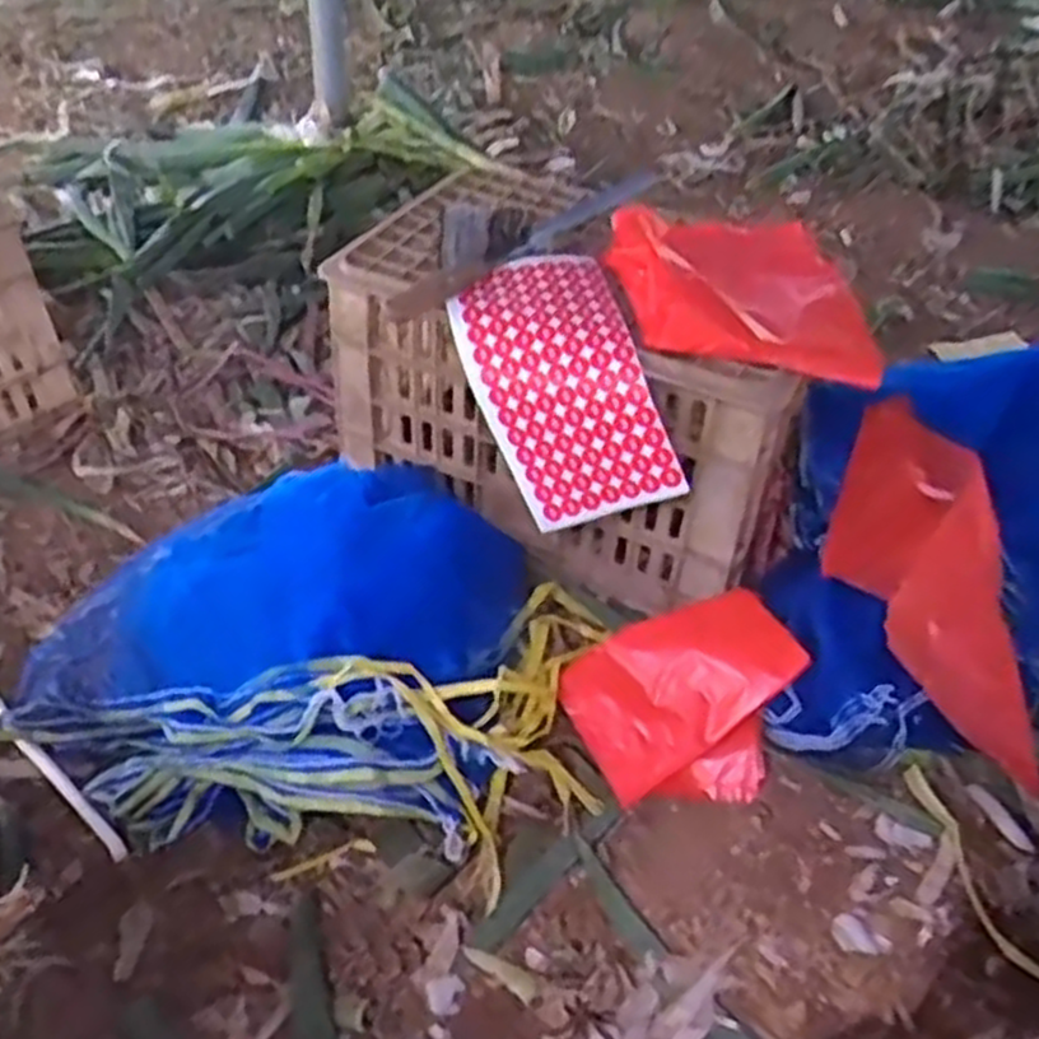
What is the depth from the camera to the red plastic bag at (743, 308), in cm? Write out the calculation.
Edges: (604, 262), (861, 308)
Real size across the line of sight ~ 26.3 cm
Size in pixels = sqrt((861 - 604)**2 + (308 - 262)**2) = 261 px
Focal length ~ 970 px
Distance from the camera = focal length * real size / size in pixels = 970 * 26.3 / 261 = 97.7 cm
